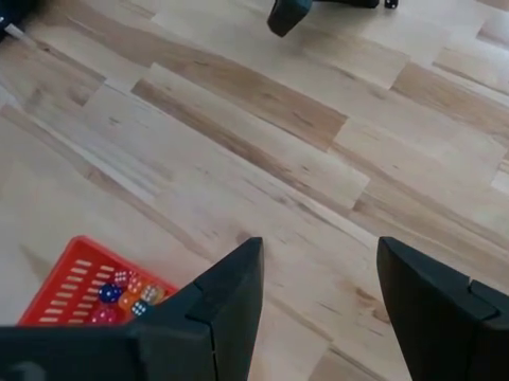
(1) As a diptych made by cutting this image in two, which panel shows the part of the basket at (66, 302), left or right? Return JSON.
Solution: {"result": "left"}
(2) If the dice at (106, 315) were pushed farther away from the gripper in the camera view, which side of the gripper would it end up on, left or right? Return JSON.
Solution: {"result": "left"}
